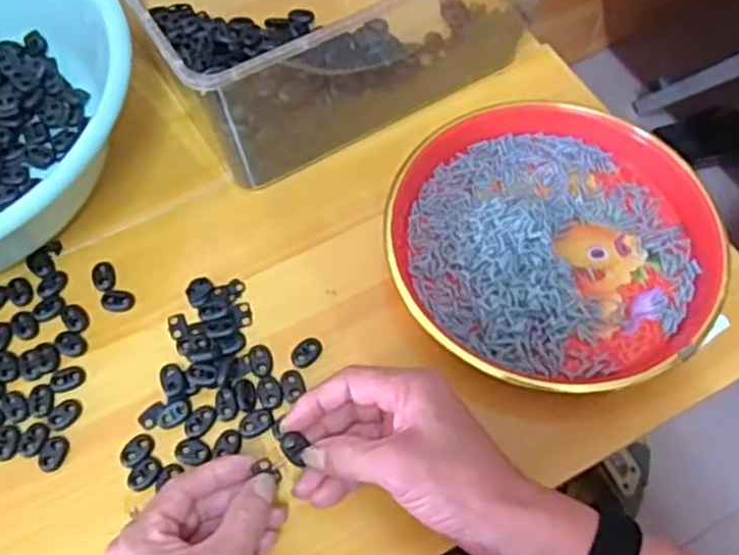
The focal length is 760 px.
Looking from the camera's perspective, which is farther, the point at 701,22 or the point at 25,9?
the point at 701,22

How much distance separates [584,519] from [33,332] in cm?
35.4

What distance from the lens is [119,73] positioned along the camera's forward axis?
0.476 m

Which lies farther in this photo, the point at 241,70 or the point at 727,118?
the point at 727,118

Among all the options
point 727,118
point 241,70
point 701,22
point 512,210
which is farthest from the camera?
point 701,22

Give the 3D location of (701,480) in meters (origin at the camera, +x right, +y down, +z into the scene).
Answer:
(0.404, 0.246, 0.941)

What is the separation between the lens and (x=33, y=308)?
19.57 inches

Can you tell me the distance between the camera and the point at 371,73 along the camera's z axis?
20.56 inches

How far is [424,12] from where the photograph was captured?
0.630 metres

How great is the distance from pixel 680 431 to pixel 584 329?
543 mm

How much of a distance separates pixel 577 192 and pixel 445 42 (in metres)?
0.166

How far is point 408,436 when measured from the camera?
397mm

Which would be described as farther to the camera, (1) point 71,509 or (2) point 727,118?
(2) point 727,118

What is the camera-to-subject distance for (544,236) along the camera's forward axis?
0.513 meters

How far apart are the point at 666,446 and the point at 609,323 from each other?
53.9cm

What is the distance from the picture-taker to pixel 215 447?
1.511 ft

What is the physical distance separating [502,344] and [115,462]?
249 millimetres

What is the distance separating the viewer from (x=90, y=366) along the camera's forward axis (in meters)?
0.483

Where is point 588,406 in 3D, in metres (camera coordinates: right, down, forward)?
(0.137, 0.081, 0.483)

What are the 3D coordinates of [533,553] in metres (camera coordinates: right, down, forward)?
(0.081, 0.136, 0.379)

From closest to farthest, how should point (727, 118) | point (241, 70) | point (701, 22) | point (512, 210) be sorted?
point (241, 70), point (512, 210), point (727, 118), point (701, 22)

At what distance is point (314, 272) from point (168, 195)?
129mm

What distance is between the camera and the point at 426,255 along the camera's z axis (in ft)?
1.702
